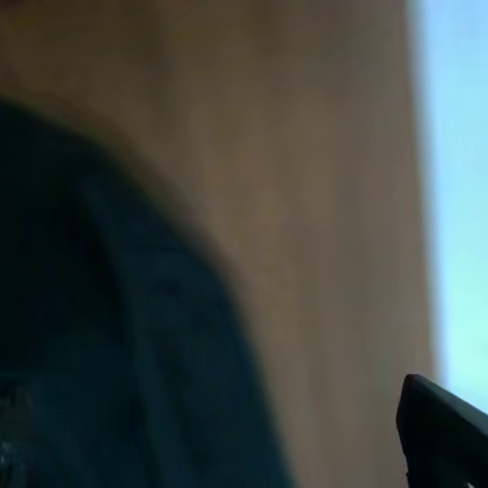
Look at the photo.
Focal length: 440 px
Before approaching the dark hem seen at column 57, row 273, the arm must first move 5.1 cm to the left and 0.2 cm up.
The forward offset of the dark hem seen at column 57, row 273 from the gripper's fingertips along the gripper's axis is 5.2 cm.
